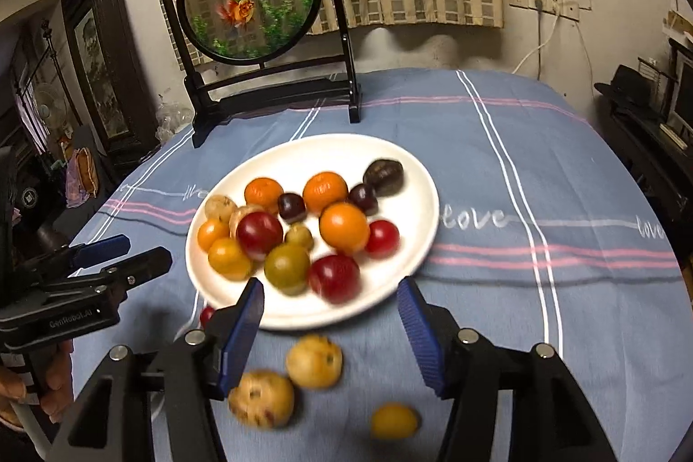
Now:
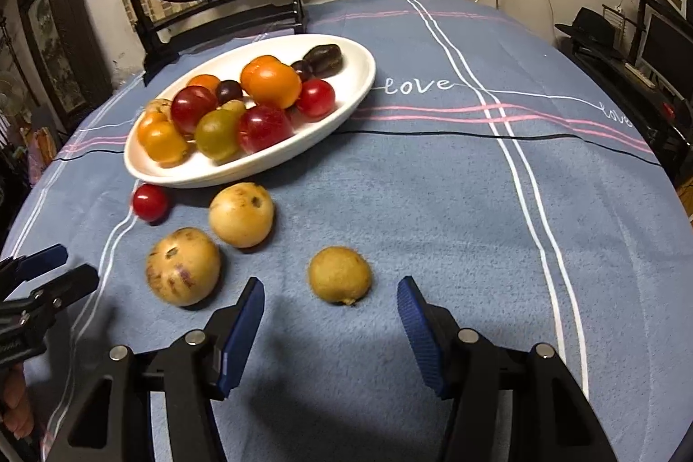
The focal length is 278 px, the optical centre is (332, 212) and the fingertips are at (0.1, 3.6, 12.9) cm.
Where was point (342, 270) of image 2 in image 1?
[399, 424]
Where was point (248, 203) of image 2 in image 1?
[323, 362]
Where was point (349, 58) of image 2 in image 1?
[410, 179]
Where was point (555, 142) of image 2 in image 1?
[589, 290]
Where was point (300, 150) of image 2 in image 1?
[368, 307]
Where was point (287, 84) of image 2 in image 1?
[356, 230]
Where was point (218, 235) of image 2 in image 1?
[295, 382]
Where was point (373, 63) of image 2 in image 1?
[436, 194]
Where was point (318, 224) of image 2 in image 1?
[379, 375]
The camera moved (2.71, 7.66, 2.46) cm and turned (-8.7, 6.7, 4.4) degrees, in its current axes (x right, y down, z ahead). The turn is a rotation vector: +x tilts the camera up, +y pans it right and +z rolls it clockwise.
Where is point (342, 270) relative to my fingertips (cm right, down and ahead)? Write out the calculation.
Match in image 1: (399, 424)
Lens distortion: too large to triangulate
Estimated depth: about 12.0 cm
Right of the camera = (x - centre x) * depth / focal length = (342 - 332) * 12.0 / 278 = 0.4 cm
Down from the camera = (y - centre y) * depth / focal length = (270 - 212) * 12.0 / 278 = 2.5 cm
From the fingertips = (right, down, depth) - fingertips = (0.4, 2.5, 12.0) - (0.1, 3.6, 12.9) = (0.3, -1.1, -0.9) cm
Would closing now pinch that exact spot? maybe
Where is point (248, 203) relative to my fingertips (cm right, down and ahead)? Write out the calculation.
Match in image 1: (323, 362)
Lens distortion: too large to triangulate
Estimated depth: about 14.4 cm
Right of the camera: about -4.5 cm
Down from the camera: about -0.5 cm
From the fingertips = (right, down, depth) - fingertips = (-4.5, -0.5, 14.4) - (0.1, 3.6, 12.9) = (-4.6, -4.1, 1.5) cm
Would closing now pinch that exact spot? no
